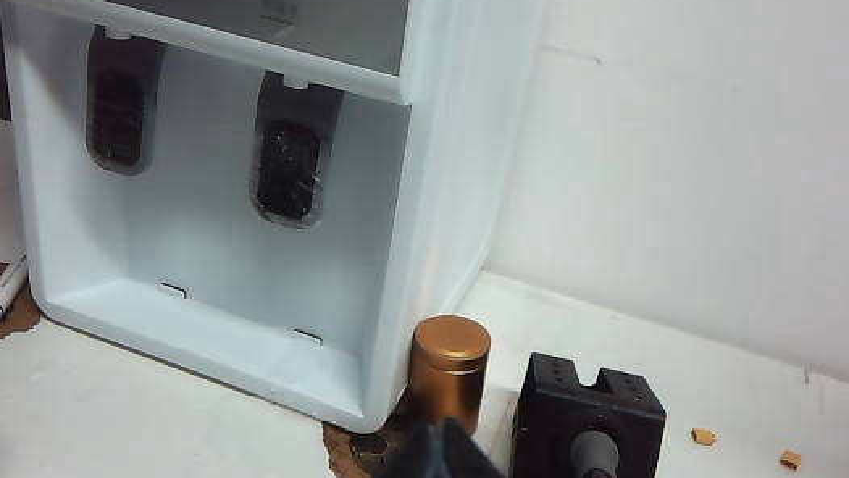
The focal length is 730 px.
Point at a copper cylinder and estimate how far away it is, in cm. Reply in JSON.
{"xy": [451, 344], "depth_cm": 42.6}
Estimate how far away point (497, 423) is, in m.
0.469
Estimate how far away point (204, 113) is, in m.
0.427
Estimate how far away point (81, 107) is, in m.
0.432
